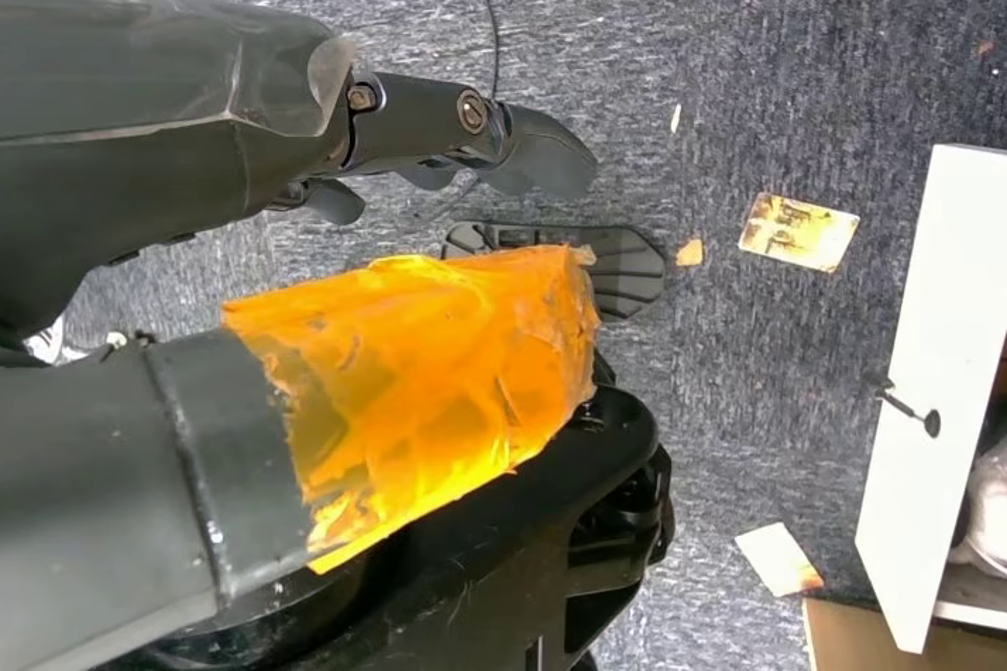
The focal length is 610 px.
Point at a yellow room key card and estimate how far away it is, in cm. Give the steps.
Location: (797, 233)
Endpoints: (791, 263), (806, 203)
Span in pixels = √((806 − 791)² + (263 − 203)²) = 62 px
True span ≈ 5.6 cm
Distance = focal length × true span ÷ span in pixels = 610 × 5.6 ÷ 62 = 55.1 cm
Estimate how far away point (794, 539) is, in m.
0.67
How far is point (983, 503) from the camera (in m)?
0.48
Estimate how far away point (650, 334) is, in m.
0.65
